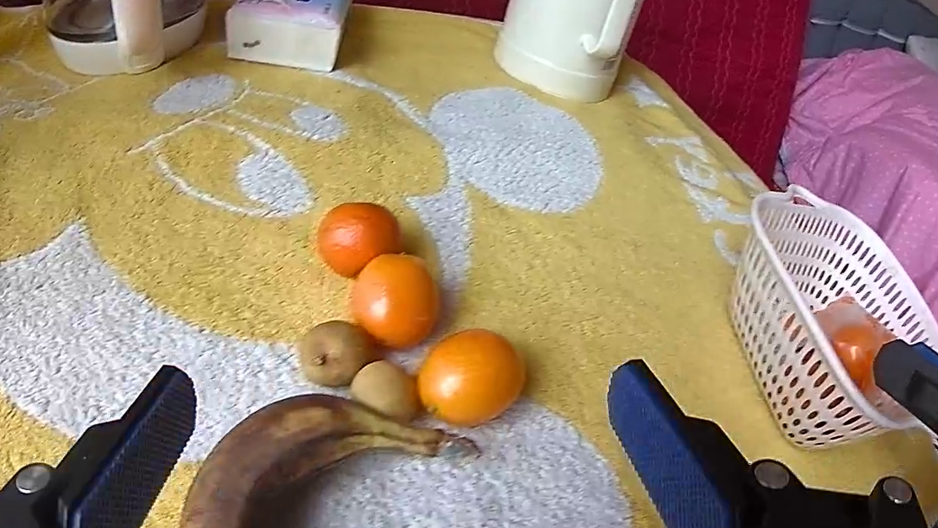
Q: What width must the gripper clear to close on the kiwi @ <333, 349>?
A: 1.2 inches.
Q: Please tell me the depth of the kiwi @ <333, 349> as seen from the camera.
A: 7.7 inches.
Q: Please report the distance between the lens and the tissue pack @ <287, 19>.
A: 14.9 inches.
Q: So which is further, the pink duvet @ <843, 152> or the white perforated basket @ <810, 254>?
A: The pink duvet.
